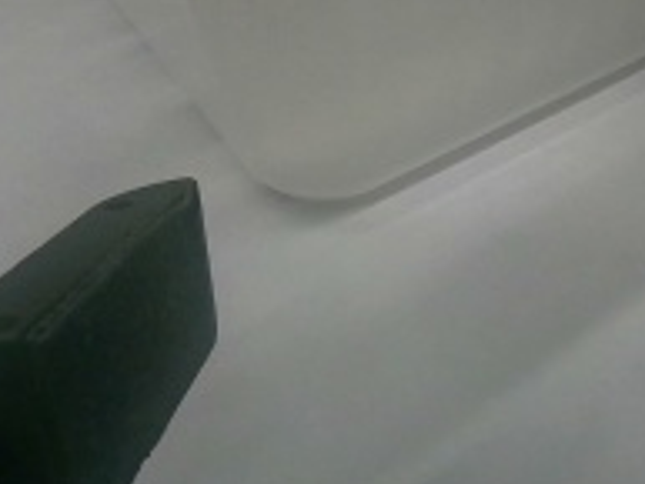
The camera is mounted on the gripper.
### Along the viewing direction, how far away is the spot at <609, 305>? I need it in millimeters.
146

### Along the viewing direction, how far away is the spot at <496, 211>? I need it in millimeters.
169

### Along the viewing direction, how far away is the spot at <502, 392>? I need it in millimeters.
137

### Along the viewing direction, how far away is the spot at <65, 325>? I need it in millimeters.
73

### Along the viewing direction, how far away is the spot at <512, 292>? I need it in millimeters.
152

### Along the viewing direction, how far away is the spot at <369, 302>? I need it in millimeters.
157

